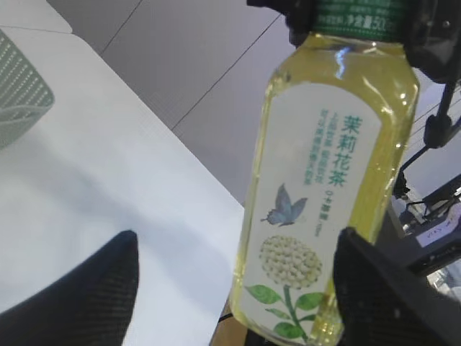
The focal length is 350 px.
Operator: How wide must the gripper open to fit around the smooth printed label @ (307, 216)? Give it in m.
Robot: approximately 0.037m
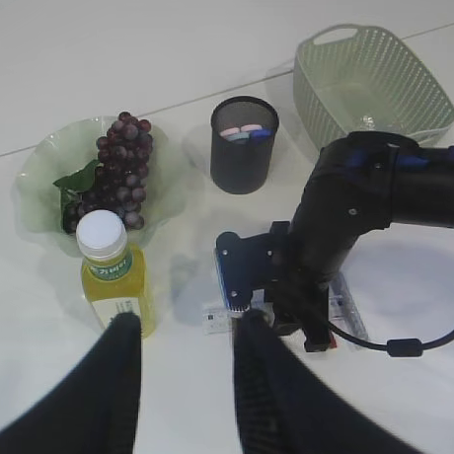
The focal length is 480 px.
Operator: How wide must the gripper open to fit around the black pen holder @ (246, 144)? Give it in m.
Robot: approximately 0.075m
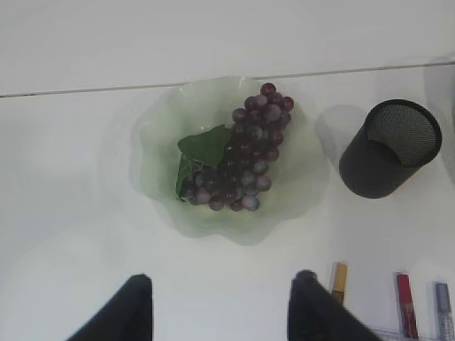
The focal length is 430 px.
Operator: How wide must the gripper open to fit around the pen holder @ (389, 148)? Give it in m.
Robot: approximately 0.080m
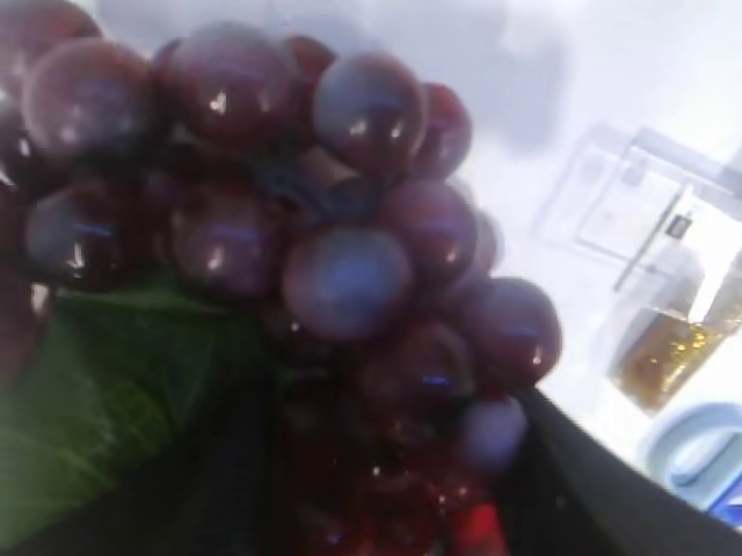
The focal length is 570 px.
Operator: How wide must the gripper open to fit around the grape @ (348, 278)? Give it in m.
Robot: approximately 0.019m
